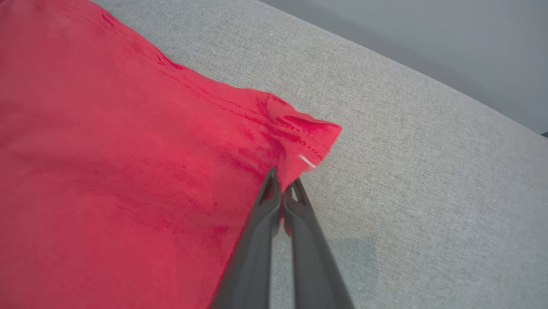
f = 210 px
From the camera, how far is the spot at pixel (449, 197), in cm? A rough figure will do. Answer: About 17 cm.
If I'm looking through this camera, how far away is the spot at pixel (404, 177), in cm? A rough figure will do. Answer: About 17 cm.
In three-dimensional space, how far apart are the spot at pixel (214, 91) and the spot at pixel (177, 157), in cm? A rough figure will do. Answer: About 6 cm.
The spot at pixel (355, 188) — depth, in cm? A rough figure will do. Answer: About 16 cm.
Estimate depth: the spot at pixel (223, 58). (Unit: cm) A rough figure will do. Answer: About 17 cm.
